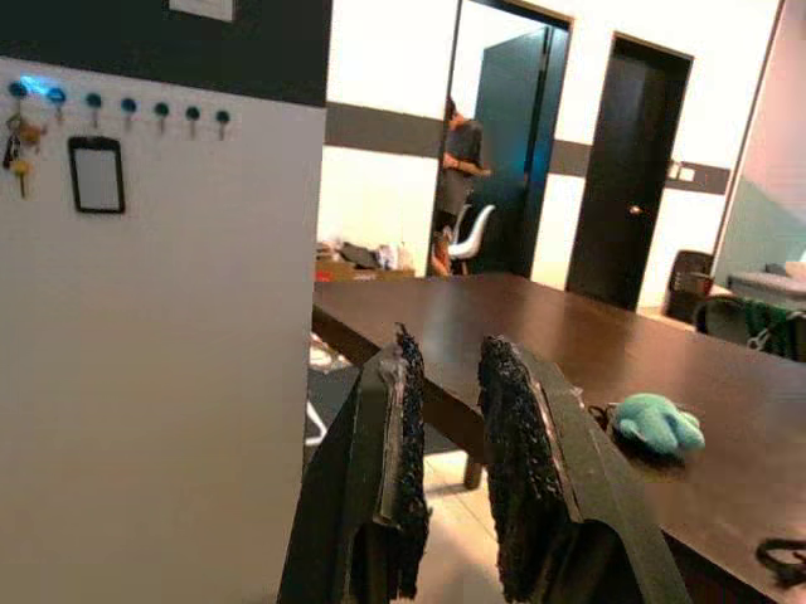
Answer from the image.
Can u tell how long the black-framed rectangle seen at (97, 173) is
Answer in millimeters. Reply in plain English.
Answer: Approximately 93 millimeters.
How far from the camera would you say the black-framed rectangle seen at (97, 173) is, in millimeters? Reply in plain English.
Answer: Close to 621 millimeters.
